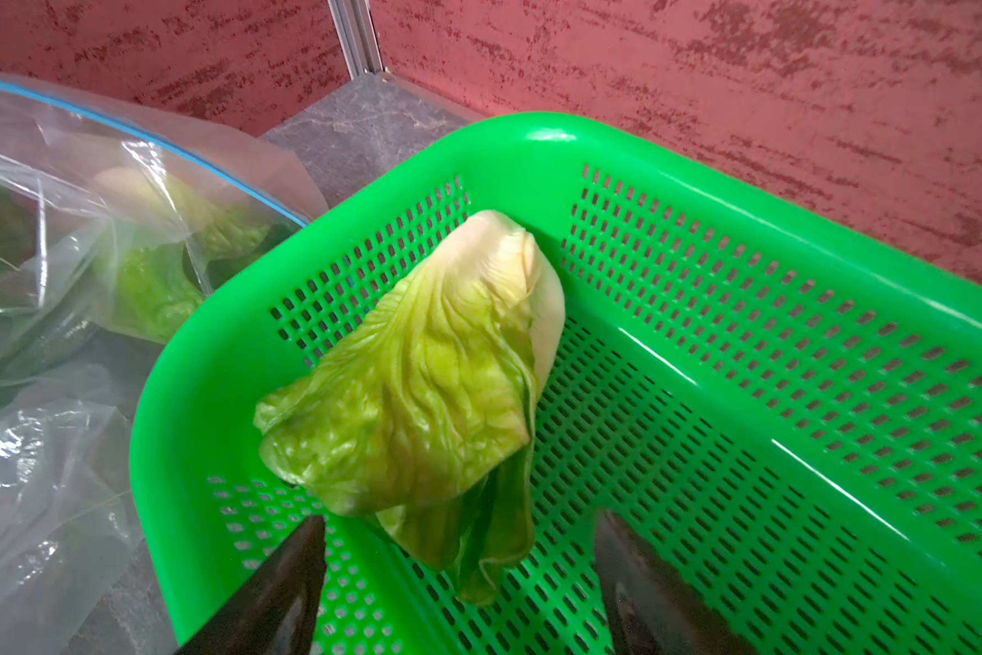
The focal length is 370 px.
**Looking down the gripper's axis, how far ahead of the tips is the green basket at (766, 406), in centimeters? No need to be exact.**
That'd be 10 cm.

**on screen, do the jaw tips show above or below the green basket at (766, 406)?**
The jaw tips appear below the green basket at (766, 406) in the picture.

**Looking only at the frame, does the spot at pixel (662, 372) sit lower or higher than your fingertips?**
In the frame, the spot at pixel (662, 372) appears higher than the fingertips.

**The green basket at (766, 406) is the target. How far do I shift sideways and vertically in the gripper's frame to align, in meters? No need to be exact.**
Go 0.16 m right and 0.04 m down.

